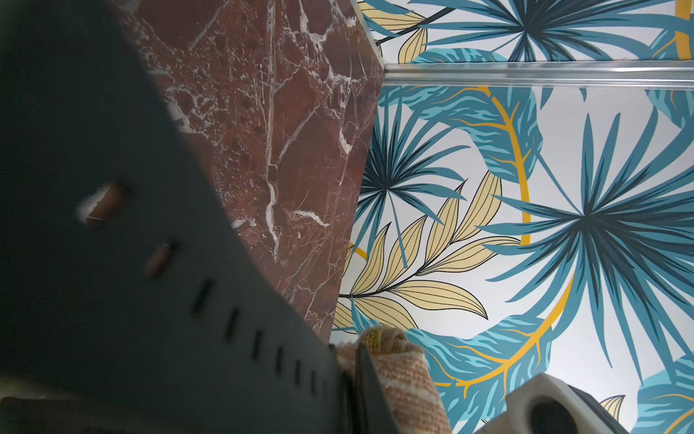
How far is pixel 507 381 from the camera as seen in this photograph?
0.522 meters

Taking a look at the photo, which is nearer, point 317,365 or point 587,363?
point 317,365

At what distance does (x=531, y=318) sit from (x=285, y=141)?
58.2 cm

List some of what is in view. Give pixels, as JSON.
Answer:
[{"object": "black watch", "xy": [132, 281]}]

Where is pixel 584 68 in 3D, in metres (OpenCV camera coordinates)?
(0.463, -0.269, 0.471)

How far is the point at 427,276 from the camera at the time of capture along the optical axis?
596 mm

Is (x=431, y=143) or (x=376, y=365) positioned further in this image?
(x=431, y=143)

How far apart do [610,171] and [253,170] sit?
25.40 inches

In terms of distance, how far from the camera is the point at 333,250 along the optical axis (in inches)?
20.89

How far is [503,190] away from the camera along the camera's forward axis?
1.759ft

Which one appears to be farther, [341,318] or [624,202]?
[341,318]

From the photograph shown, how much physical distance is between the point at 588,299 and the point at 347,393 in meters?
0.626

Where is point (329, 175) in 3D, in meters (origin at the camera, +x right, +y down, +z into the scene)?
(-0.031, -0.070, 0.446)

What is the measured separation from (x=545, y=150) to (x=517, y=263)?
0.753 ft

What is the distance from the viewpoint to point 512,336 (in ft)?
1.708

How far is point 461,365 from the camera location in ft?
1.838

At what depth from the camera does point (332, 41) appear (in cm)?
36.8

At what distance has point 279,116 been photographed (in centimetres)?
30.4
